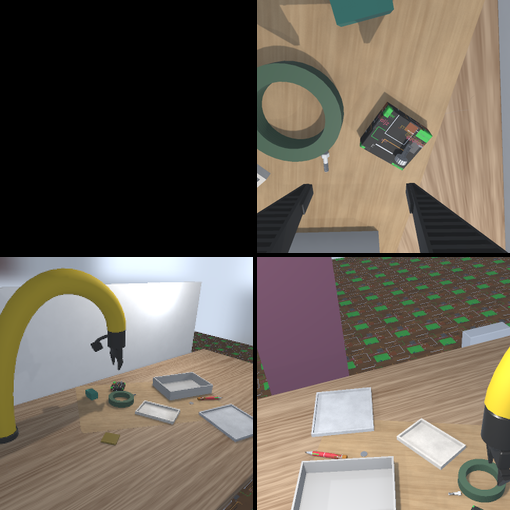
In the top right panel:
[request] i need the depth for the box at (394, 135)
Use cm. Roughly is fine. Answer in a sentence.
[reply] The depth of the box at (394, 135) is 22 cm.
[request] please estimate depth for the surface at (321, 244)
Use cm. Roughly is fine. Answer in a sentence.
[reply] The depth of the surface at (321, 244) is 29 cm.
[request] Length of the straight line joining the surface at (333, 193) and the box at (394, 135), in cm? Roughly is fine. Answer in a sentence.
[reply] The distance of the surface at (333, 193) from the box at (394, 135) is about 13 cm.
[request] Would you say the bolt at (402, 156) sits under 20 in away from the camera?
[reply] Yes
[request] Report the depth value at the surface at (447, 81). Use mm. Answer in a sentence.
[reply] The camera sees the surface at (447, 81) at a depth of 224 mm.
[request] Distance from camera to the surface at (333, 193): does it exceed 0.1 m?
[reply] Yes
